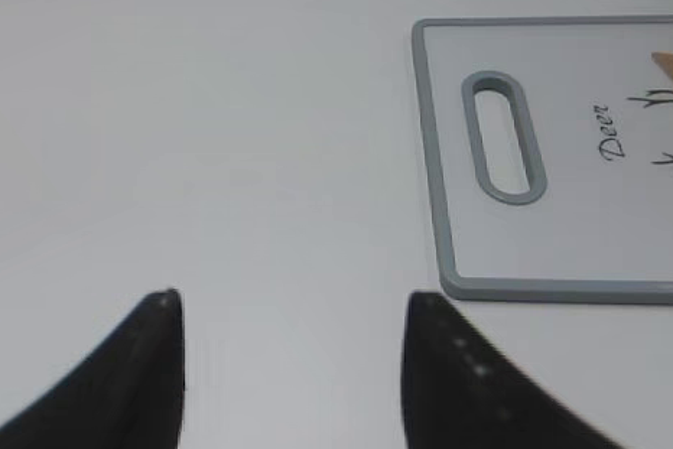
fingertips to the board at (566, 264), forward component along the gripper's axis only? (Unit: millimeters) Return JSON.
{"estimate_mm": 243}

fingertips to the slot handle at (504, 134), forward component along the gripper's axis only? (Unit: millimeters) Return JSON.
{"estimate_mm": 333}

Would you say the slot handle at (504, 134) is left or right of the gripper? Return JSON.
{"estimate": "right"}

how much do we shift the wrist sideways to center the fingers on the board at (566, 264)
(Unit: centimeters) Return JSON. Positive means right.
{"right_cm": 15.3}

